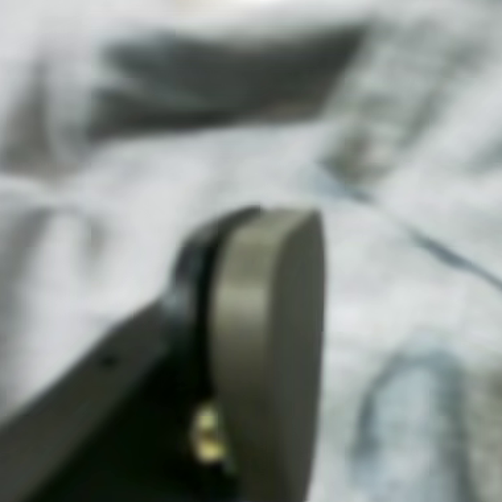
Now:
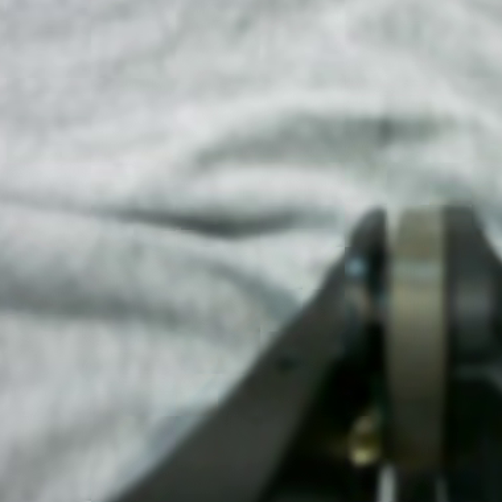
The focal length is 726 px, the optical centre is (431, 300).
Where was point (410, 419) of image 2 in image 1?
on the gripper
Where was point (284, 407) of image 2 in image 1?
on the gripper
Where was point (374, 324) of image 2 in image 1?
on the gripper
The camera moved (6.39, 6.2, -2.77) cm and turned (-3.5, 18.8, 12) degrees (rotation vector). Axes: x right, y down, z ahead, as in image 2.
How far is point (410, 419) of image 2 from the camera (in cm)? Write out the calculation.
Same point in image 1: it moves with the camera, so can't triangulate
Estimated depth ≈ 9.6 cm
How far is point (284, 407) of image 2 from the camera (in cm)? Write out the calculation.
Same point in image 1: it moves with the camera, so can't triangulate
Estimated depth ≈ 7.7 cm
